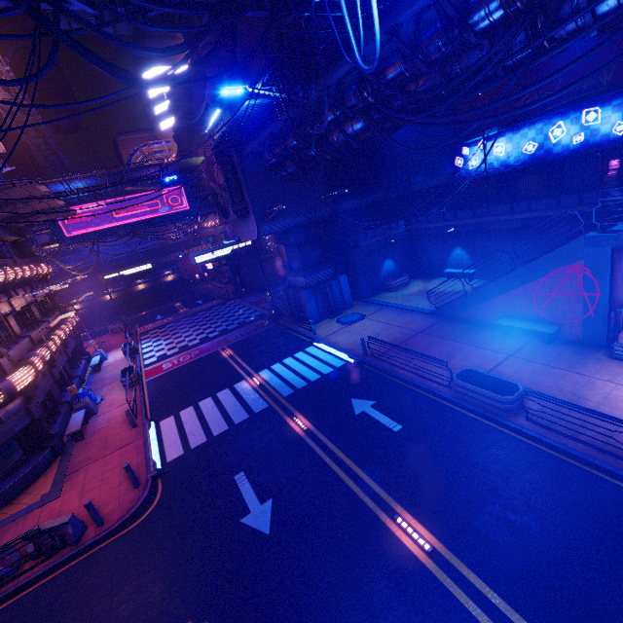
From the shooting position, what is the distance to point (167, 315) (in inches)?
1604

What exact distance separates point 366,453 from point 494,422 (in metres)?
4.55

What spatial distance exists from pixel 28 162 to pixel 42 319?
50.8 m

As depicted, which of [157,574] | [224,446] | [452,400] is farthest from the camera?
[224,446]

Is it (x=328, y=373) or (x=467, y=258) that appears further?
(x=467, y=258)

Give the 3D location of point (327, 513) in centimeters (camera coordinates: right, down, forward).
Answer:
(47, 597, 921)

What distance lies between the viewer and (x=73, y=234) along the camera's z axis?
103ft

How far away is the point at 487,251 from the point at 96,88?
303 ft

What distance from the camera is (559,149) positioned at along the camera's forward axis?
21641mm

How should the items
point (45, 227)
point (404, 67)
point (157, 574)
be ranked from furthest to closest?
1. point (45, 227)
2. point (404, 67)
3. point (157, 574)

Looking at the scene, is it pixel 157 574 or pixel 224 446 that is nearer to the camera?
pixel 157 574

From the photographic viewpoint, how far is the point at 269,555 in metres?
8.50

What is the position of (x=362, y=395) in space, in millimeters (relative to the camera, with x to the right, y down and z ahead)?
(2316, 3816, 14117)

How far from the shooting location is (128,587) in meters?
8.66

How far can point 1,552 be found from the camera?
9320 millimetres

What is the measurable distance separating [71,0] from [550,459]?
16.7 meters

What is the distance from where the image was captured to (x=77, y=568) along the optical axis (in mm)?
9602

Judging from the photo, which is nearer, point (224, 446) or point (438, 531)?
point (438, 531)

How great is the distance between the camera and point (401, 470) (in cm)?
994

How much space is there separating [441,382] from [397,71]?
11.4 metres

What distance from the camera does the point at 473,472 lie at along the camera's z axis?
9242mm

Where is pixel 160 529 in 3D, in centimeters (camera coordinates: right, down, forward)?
(-495, 712, 1020)

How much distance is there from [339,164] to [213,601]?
24114mm
